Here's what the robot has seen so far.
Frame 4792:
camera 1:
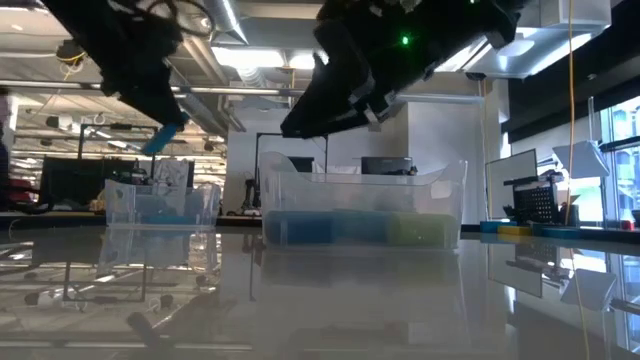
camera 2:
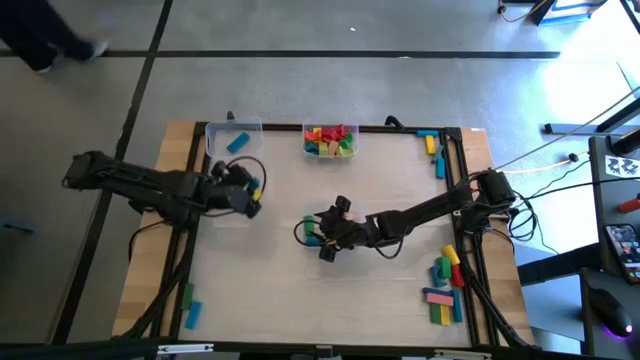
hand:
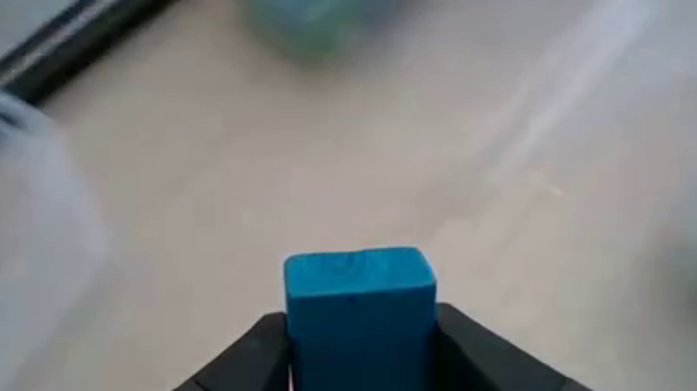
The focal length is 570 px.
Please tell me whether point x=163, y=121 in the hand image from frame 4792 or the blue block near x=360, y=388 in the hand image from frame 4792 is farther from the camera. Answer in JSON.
{"answer": "point x=163, y=121 in the hand image from frame 4792"}
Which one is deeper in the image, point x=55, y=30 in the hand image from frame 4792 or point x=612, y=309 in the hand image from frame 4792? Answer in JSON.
{"answer": "point x=55, y=30 in the hand image from frame 4792"}
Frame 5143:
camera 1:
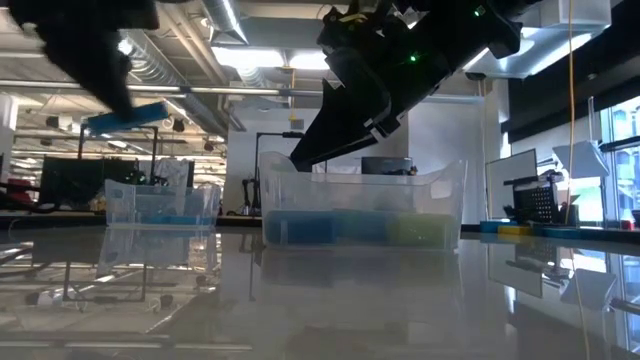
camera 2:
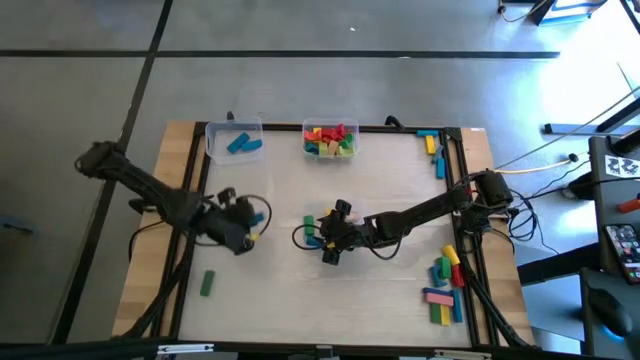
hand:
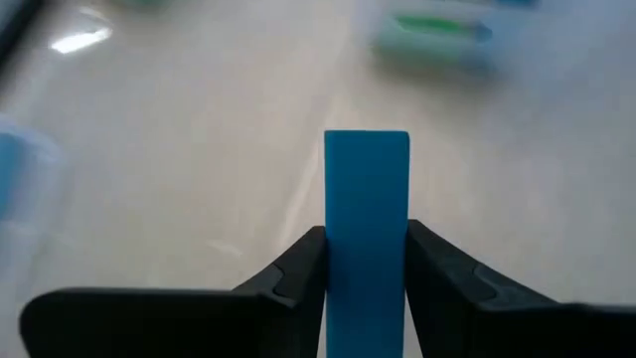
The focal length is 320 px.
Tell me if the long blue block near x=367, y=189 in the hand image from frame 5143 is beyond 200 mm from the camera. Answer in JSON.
{"answer": false}
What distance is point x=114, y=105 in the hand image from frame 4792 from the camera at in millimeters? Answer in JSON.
{"answer_mm": 333}
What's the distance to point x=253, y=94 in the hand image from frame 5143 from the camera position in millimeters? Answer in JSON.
{"answer_mm": 264}
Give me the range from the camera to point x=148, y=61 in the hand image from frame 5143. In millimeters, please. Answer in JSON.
{"answer_mm": 288}
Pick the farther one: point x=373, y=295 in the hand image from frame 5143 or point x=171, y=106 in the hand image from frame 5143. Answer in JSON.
{"answer": "point x=171, y=106 in the hand image from frame 5143"}
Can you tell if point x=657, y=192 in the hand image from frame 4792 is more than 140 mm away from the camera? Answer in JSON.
{"answer": true}
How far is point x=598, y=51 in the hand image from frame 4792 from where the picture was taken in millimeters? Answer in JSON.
{"answer_mm": 336}
